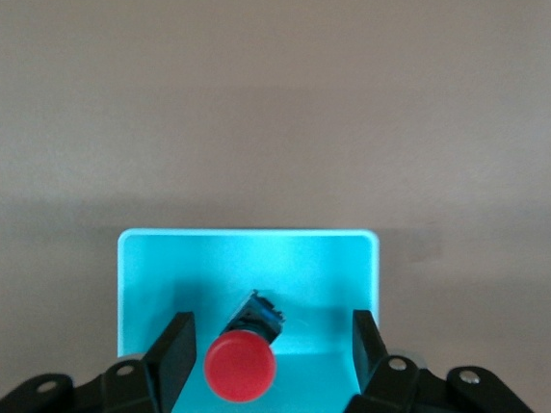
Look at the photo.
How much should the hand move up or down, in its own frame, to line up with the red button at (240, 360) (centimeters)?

down 3.1 cm

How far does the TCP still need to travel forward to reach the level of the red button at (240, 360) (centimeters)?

about 2.6 cm

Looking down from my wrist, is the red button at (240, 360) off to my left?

yes

